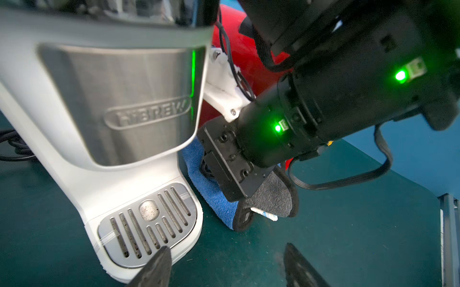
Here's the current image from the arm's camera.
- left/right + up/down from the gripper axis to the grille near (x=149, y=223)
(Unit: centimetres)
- 8.5cm left and 5.9cm down
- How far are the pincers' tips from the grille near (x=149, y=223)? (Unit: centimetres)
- approx. 11.8cm
